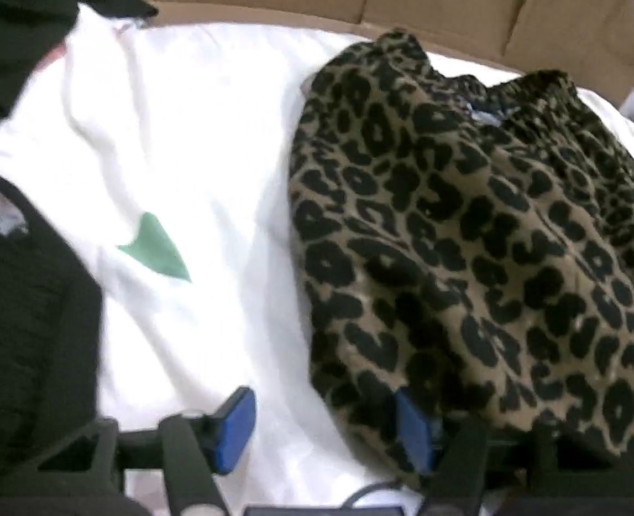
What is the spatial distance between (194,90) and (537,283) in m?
0.290

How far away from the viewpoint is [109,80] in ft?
0.955

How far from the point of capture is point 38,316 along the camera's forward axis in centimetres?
16.1

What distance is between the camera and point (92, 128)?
25.4 centimetres

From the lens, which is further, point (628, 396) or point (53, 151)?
point (53, 151)

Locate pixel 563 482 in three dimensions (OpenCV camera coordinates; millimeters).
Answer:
(45, 40, 56)

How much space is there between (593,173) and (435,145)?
0.659 ft

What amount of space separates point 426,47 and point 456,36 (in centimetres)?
5.6

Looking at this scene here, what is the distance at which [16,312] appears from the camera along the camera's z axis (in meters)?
0.154

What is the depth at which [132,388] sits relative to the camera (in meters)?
0.175

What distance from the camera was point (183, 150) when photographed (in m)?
0.266

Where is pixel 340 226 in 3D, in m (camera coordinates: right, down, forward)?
(0.012, -0.016, 0.209)

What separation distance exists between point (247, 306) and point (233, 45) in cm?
28.9

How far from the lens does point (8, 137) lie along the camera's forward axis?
0.233 metres

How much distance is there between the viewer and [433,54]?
451 mm

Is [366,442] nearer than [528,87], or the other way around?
[366,442]

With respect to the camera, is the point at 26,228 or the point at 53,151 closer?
the point at 26,228
